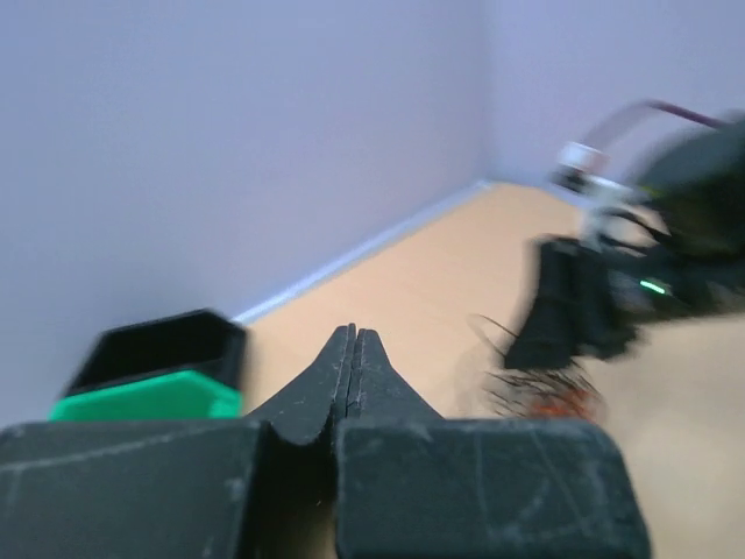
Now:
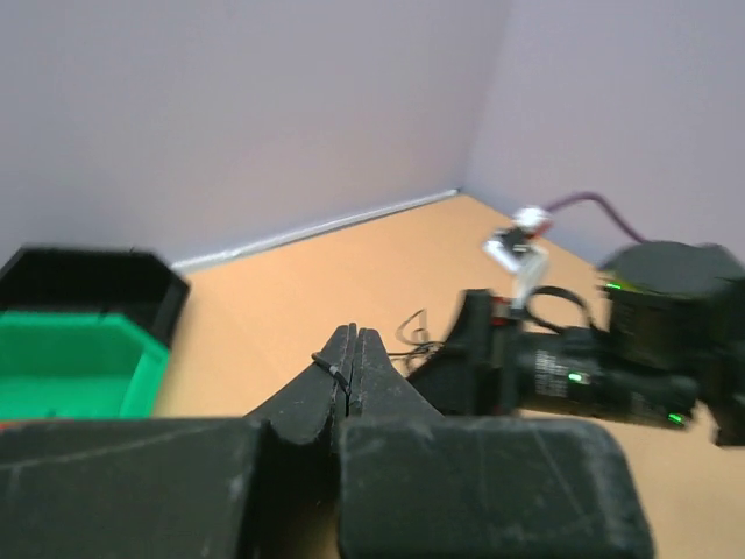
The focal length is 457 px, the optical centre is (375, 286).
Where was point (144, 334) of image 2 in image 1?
[211, 381]
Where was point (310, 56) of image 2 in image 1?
[310, 94]
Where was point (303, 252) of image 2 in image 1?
[352, 278]
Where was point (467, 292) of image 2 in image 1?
moved
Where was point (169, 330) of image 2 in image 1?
[234, 373]
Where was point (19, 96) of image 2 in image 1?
[72, 200]
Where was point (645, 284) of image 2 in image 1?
moved
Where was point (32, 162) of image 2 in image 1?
[94, 254]
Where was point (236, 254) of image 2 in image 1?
[291, 296]
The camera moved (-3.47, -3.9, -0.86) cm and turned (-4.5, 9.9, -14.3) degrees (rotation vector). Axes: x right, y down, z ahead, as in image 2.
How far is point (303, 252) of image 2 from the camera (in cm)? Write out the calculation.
Match in image 1: (352, 278)
Lens distortion: small
Without the rotation = (352, 278) rotated by (4.5, -9.9, 14.3) degrees = (279, 226)
Disparity in y = 226 - 252 = -26 px
Pixels from centre = 226 - 286 = -60 px
Depth = (focal length · move down - pixels from centre · move ahead) / disparity = (457 · (-3.9) - (-60) · (-0.86)) / (-26) = (-1782.3 - 51.6) / (-26) = -1833.9 / (-26) = 70.5 cm
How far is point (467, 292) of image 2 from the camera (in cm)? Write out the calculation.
Match in image 1: it moved, so can't triangulate
Depth ≈ 30.3 cm
